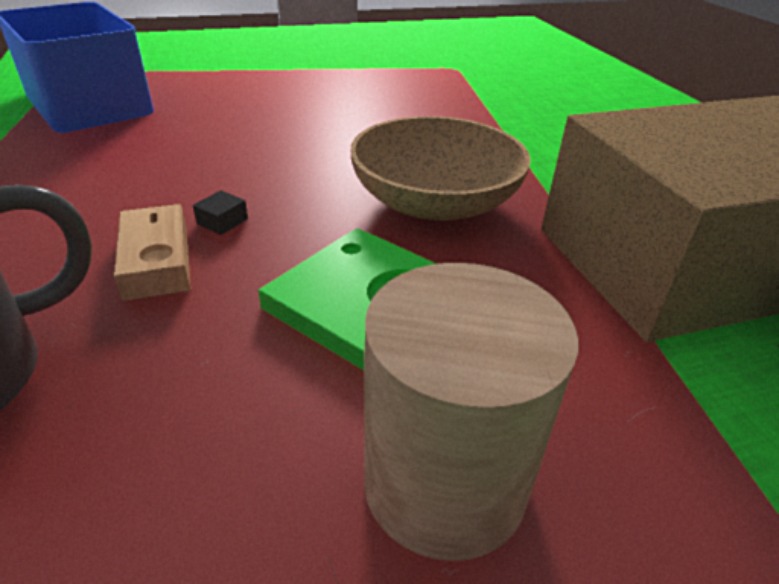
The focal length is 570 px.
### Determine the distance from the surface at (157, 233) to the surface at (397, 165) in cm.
16.4 cm

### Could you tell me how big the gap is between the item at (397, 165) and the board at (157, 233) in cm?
10.3 cm

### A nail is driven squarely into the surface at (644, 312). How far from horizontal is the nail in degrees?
0°

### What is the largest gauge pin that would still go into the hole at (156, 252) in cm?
1.7 cm

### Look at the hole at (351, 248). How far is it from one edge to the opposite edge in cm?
1.1 cm

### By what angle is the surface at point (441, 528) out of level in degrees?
90°

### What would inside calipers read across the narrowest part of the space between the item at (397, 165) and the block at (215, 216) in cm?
6.8 cm

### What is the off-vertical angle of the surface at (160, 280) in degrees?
0°

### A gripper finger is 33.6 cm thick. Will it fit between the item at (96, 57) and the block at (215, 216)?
no

